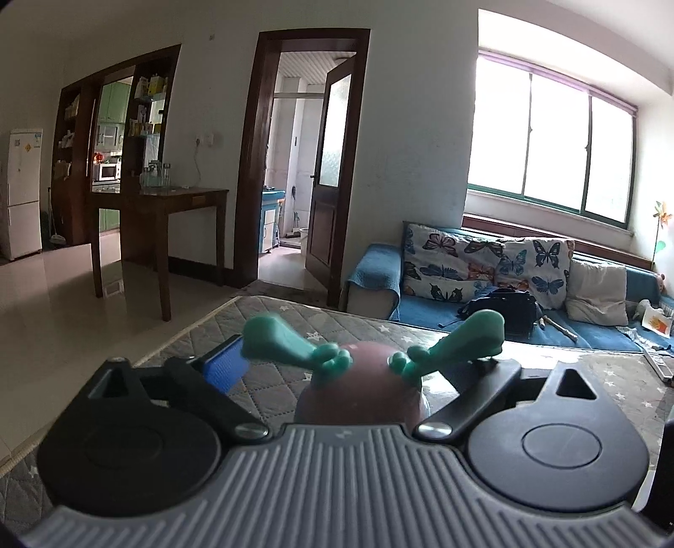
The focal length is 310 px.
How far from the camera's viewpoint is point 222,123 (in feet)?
7.138

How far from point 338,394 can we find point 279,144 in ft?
12.776

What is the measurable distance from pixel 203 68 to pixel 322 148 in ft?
4.427

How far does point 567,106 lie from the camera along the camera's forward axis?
6.784ft

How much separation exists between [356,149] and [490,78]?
1.473 metres

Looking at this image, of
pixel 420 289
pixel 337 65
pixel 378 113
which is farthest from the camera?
pixel 337 65

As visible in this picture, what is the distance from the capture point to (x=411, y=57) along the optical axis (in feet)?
5.880

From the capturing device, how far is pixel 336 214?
7.458 feet

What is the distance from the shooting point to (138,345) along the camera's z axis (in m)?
1.487

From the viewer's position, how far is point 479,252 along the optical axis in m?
1.604

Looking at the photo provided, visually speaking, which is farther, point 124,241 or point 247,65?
point 124,241

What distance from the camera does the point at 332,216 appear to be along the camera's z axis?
2.546m

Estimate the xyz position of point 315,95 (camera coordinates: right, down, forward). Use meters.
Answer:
(-0.324, -1.873, 3.089)

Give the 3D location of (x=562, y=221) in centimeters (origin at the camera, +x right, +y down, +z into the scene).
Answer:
(179.9, -36.5, 212.2)

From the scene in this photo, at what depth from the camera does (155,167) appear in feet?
7.012

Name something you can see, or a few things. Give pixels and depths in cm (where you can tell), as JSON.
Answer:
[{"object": "dark wooden side table", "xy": [159, 210], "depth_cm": 157.5}, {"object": "white refrigerator", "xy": [21, 194]}]

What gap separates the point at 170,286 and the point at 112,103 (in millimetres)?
3089

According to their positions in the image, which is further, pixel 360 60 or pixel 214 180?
pixel 214 180
